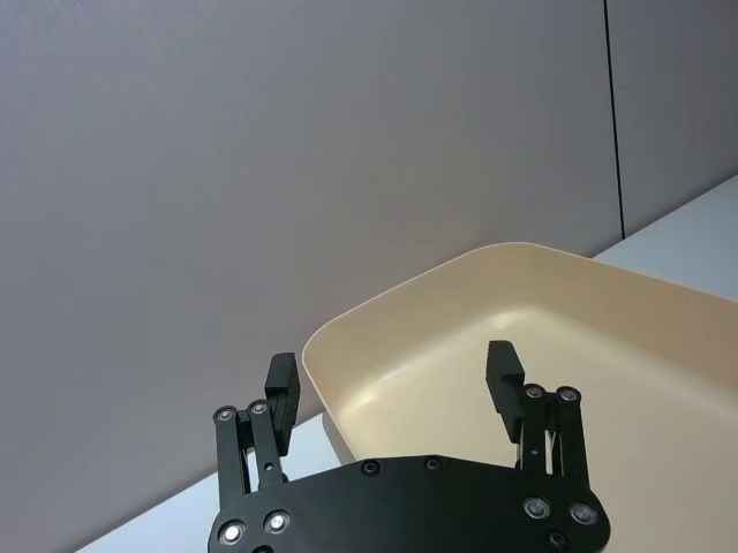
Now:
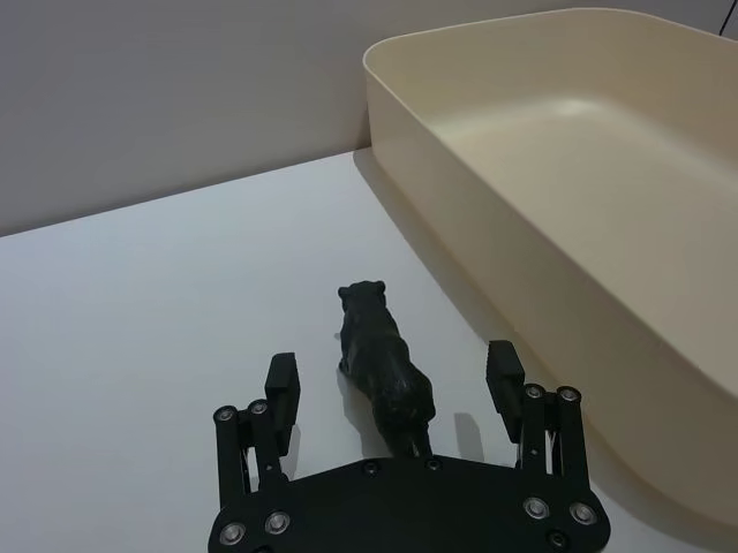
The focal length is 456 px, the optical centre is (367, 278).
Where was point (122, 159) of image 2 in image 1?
[102, 485]
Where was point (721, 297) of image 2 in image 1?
[635, 509]
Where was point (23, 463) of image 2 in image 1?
out of view
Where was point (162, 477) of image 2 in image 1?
out of view
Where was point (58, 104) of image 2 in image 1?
[43, 463]
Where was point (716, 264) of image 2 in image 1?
[629, 465]
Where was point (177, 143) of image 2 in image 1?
[146, 457]
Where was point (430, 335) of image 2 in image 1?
out of view
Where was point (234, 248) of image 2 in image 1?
out of view
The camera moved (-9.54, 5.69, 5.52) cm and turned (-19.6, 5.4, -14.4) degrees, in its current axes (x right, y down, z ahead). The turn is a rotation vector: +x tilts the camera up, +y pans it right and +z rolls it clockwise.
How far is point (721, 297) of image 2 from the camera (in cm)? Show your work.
Same point in image 1: (635, 509)
Lens distortion: small
With the camera's turn undone = (635, 509) rotated by (19.6, -5.4, 14.4) degrees = (517, 376)
Shift in x = 517 − 721 = -204 px
Pixels from centre = 517 − 367 = 150 px
Depth = (focal length × move right − pixels from centre × move ahead) ÷ shift = (456 × (-9.54) − 150 × 5.52) ÷ (-204) = (-4350.24 − 828) ÷ (-204) = -5178.24 ÷ (-204) = 25.4 cm
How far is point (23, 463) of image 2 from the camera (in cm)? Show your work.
Same point in image 1: out of view, so can't triangulate
Depth by eye ≈ 17.5 cm
